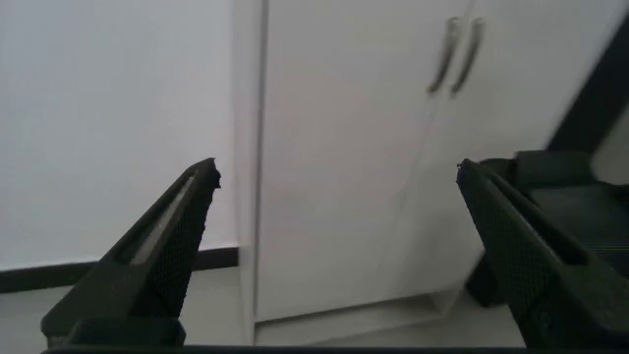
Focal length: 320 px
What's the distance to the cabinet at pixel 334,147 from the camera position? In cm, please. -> About 37.4 cm.
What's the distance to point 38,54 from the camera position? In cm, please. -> About 44.0 cm.
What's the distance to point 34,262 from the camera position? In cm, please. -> About 58.7 cm.
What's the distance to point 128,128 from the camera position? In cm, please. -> About 52.1 cm.
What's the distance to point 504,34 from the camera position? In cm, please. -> About 36.5 cm.
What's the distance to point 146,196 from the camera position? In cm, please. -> About 58.8 cm.
